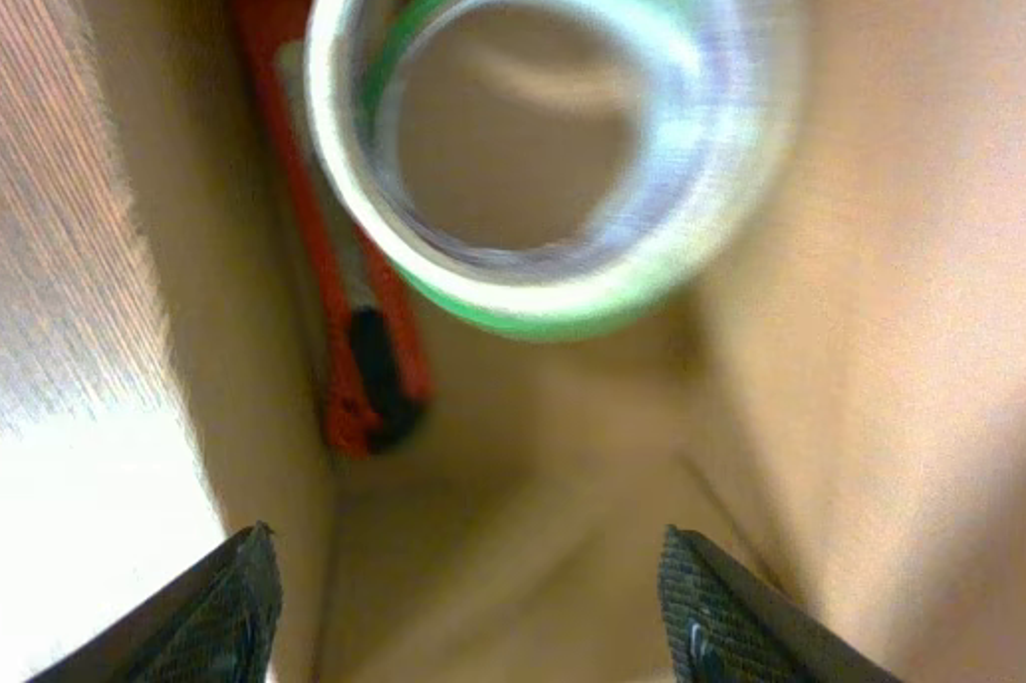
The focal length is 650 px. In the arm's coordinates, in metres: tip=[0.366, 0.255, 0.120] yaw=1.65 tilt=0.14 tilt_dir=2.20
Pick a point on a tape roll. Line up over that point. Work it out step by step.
Tape roll: at (701, 24)
Spot straight below the gripper: (427, 295)
Gap right in the picture: about 0.060 m
Gap up in the picture: about 0.078 m
Picture right, in the arm's axes = (cos(yaw), sin(yaw)) = (cos(1.65), sin(1.65)) = (-0.079, 0.997)
Picture up, in the arm's axes = (-sin(yaw), cos(yaw)) = (-0.997, -0.079)
Move = gap right * picture right + gap up * picture up = 0.060 * (-0.079, 0.997) + 0.078 * (-0.997, -0.079) = (-0.083, 0.054) m
Goal = tip + move = (0.366, 0.255) + (-0.083, 0.054) = (0.283, 0.309) m
Length of the move = sqrt((-0.083)^2 + 0.054^2) = 0.099 m
Lined up already (within 0.02 m)? 0.099 >= 0.02, so no
